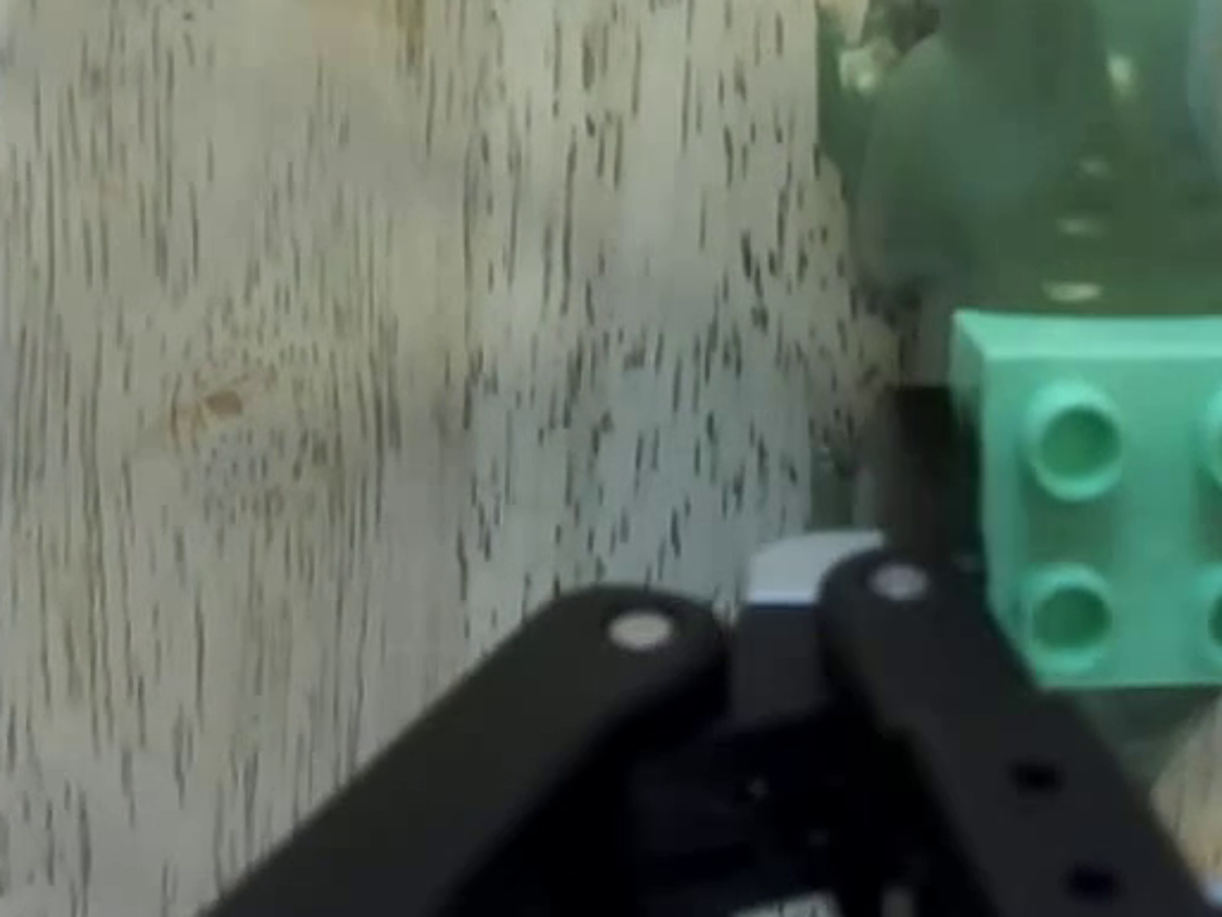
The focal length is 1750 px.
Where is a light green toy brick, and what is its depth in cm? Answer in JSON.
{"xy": [1151, 415], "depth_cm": 15.4}
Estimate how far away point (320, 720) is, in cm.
22.5
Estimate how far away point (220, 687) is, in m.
0.222
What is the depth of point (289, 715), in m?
0.224
